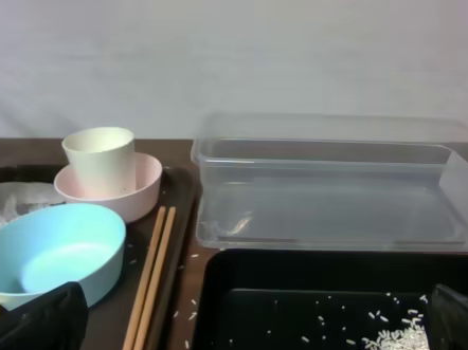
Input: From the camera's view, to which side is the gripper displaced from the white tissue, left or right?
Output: Right
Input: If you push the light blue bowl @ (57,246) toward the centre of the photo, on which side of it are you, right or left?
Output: Left
